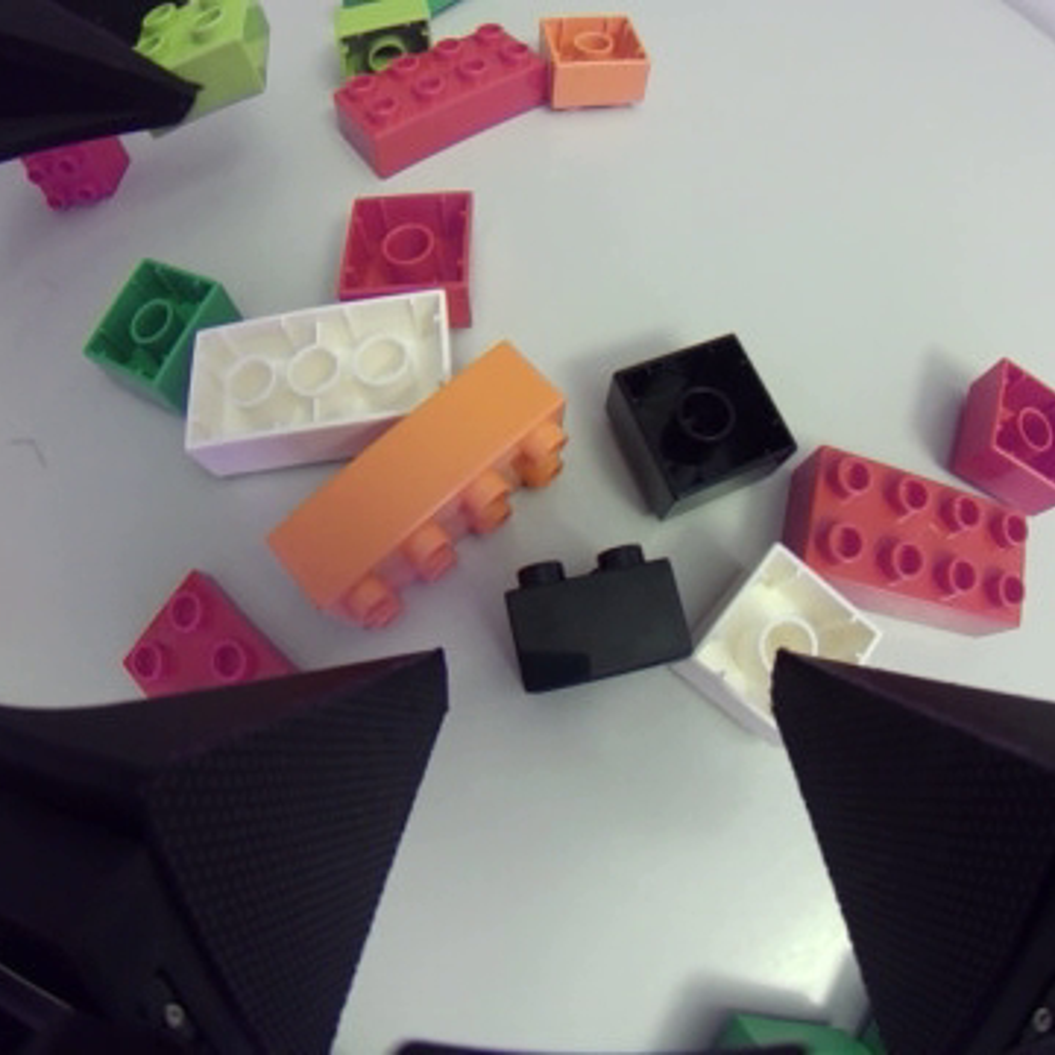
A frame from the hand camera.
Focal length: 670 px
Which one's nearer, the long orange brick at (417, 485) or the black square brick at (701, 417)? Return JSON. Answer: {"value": "long orange brick"}
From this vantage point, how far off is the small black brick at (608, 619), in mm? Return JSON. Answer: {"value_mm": 120}
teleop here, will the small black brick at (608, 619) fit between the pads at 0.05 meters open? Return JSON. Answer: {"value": true}
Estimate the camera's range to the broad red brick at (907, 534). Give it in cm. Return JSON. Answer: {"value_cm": 14.6}
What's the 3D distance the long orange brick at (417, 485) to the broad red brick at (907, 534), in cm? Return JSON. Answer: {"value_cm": 10.9}
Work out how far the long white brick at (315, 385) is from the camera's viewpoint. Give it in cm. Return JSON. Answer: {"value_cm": 13.7}
